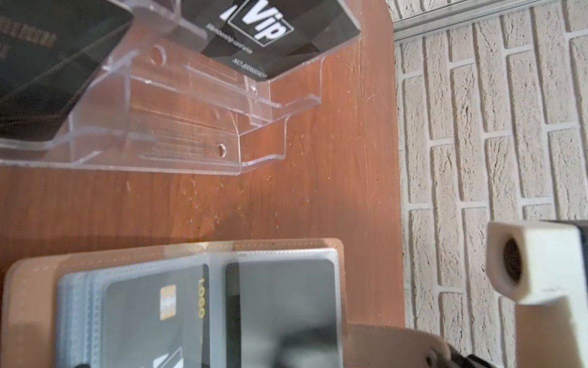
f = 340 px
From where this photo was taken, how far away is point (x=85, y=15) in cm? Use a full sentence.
The camera is separated from point (x=85, y=15) by 7.0 centimeters.
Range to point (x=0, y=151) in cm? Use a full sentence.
The depth of point (x=0, y=151) is 8.8 centimeters.
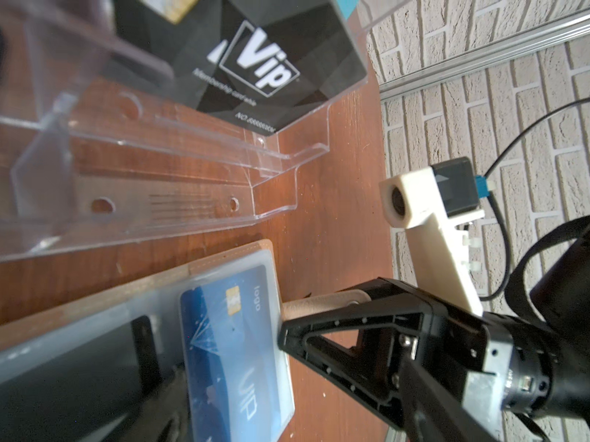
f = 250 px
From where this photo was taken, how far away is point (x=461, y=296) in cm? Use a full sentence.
The camera is separated from point (x=461, y=296) by 14.0 centimeters.
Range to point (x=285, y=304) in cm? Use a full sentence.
The depth of point (x=285, y=304) is 16.1 centimeters.
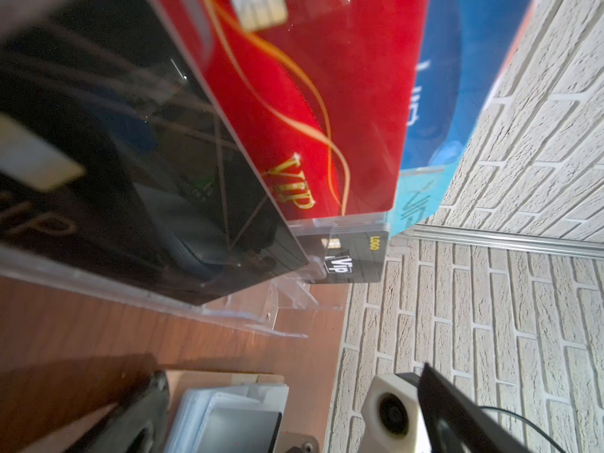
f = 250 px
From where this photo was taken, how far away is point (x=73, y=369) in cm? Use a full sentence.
The camera is separated from point (x=73, y=369) by 6.6 centimeters.
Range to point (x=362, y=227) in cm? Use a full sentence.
The depth of point (x=362, y=227) is 11.4 centimeters.
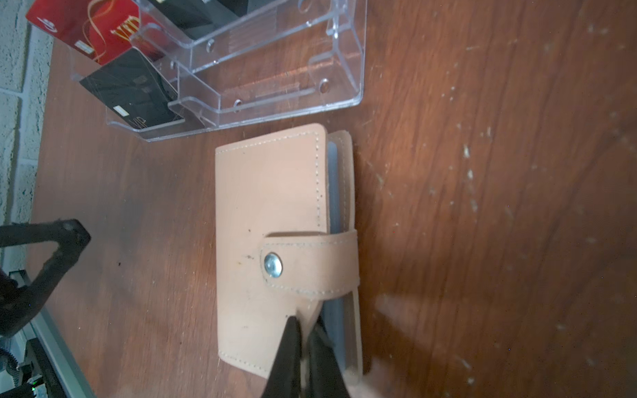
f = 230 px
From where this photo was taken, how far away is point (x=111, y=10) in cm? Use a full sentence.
The camera is separated from point (x=111, y=10) by 12.2 centimeters.
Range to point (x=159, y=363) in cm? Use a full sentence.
The depth of point (x=159, y=363) is 18.0 centimeters.
